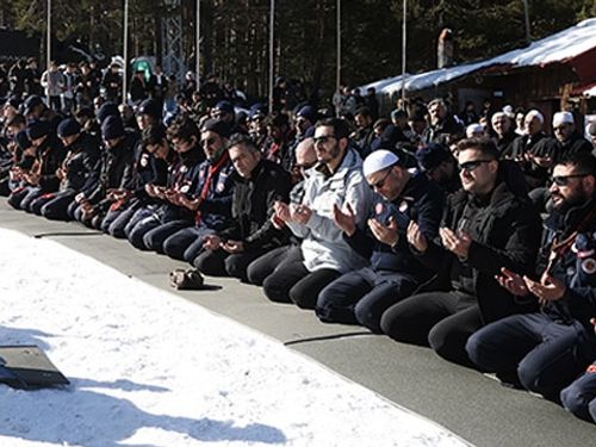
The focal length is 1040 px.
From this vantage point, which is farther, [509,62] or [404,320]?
[509,62]

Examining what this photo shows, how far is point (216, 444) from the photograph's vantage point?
4.72m

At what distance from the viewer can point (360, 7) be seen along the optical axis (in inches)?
1416

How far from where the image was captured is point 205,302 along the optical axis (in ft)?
25.7

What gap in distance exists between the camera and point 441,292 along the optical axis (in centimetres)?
655

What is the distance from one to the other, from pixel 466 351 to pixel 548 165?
6247 millimetres

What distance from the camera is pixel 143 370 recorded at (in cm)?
589

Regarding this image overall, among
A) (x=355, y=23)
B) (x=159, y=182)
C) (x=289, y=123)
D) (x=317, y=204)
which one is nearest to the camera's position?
(x=317, y=204)

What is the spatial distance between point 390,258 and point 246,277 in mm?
2020

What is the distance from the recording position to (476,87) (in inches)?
1104

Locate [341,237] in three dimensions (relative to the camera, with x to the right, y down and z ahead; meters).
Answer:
(0.31, 0.10, 7.50)

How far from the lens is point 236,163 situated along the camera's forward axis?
8.54 metres

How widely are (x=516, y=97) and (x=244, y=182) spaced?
19.3 metres

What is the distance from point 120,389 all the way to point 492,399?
6.42 ft

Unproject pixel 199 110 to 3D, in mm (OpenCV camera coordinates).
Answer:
(-2062, -2375, 21667)

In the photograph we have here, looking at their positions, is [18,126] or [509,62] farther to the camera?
[509,62]

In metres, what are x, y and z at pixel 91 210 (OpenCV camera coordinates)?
(-2.43, -0.15, 12.09)

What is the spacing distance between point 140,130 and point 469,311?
7636mm

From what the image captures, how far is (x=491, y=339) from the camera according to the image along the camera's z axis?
557cm

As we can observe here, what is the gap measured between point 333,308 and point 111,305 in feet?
5.67

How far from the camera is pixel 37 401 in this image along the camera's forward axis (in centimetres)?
526

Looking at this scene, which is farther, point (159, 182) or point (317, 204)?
point (159, 182)

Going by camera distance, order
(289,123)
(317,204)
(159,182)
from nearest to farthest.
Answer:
(317,204), (159,182), (289,123)
